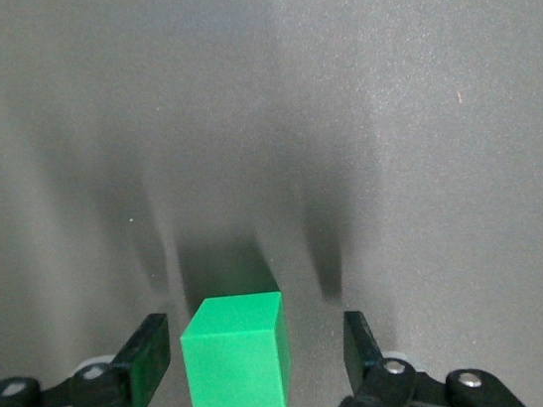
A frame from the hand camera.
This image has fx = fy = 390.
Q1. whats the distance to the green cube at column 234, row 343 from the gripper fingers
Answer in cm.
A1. 3

